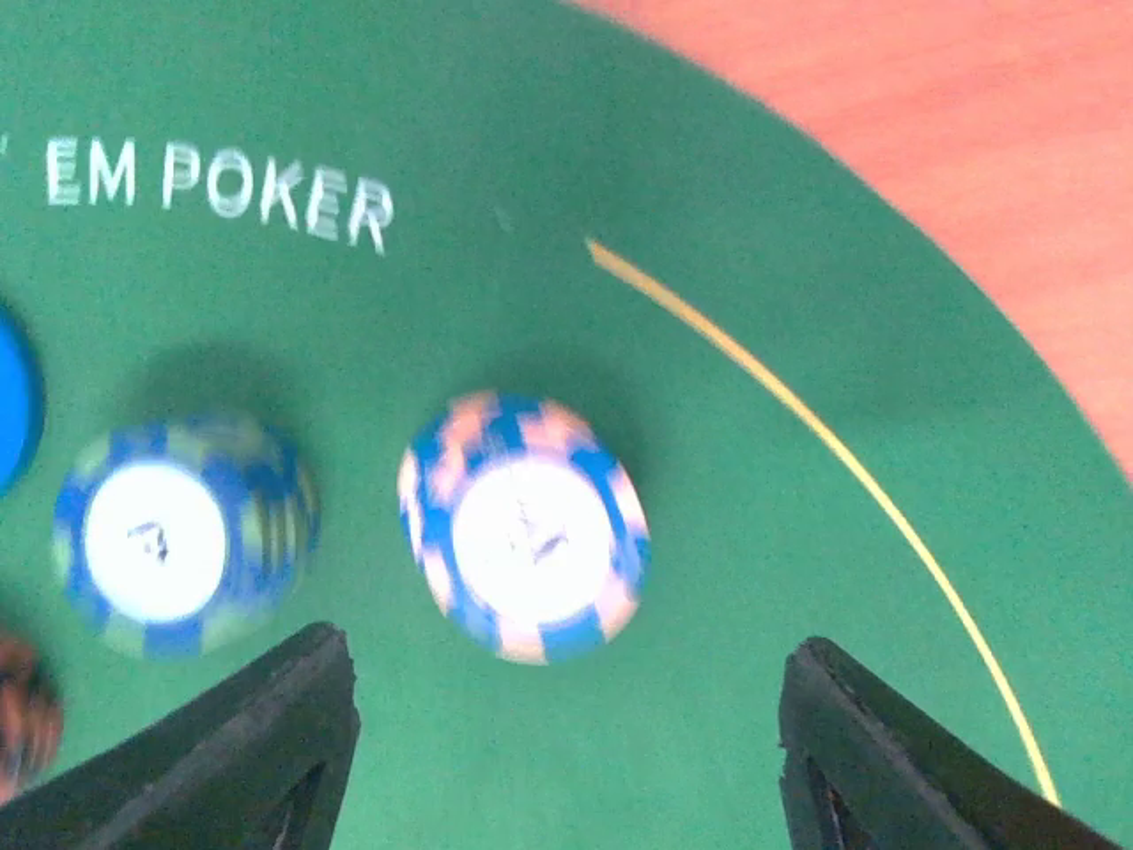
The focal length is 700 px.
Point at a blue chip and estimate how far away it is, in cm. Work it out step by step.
Pixel: (521, 512)
Edge pixels: (424, 572), (627, 476)
Size in pixels = √((627 − 424)² + (572 − 476)²) = 225 px
Physical size ≈ 3.9 cm
Depth = focal length × physical size ÷ size in pixels = 700 × 3.9 ÷ 225 = 12.1 cm
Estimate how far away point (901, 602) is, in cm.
13.0
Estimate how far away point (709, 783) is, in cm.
13.7
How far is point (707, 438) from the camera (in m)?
0.129
